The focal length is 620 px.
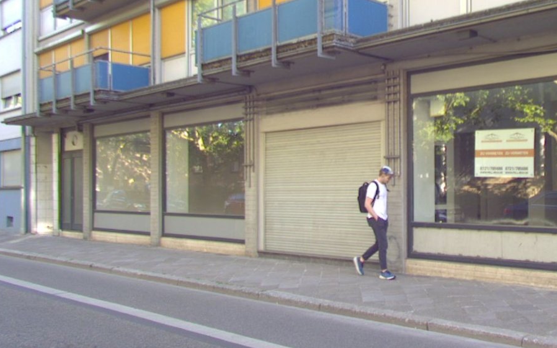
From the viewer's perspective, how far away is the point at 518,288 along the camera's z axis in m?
8.42

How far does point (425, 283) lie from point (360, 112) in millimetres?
3361

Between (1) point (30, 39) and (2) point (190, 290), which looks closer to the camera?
(2) point (190, 290)

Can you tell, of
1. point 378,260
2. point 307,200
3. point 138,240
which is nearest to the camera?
point 378,260

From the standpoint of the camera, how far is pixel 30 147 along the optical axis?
2284 cm

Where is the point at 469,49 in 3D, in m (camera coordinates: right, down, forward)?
(2.94, -1.87, 9.22)

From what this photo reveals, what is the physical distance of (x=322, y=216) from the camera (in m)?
11.8

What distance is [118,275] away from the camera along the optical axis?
12739 millimetres

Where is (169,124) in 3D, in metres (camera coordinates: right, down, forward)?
(-2.65, -1.20, 16.14)

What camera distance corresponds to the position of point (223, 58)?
1179cm

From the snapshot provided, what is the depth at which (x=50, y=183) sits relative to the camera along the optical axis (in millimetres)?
22869

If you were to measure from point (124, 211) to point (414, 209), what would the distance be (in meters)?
12.2

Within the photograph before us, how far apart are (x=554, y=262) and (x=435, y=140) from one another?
335 cm

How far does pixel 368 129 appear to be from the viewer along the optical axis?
1098 centimetres

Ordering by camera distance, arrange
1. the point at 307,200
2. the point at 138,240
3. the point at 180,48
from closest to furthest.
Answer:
the point at 307,200, the point at 180,48, the point at 138,240

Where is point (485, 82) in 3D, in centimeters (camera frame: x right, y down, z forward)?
(315, -136, 910)

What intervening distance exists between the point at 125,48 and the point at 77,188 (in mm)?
4864

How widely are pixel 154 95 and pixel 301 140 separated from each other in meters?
4.11

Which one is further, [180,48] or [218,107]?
[180,48]

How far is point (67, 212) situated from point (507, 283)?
51.4 feet

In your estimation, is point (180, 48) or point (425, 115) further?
point (180, 48)

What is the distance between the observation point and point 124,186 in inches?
794

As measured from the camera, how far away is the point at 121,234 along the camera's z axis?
58.7 ft
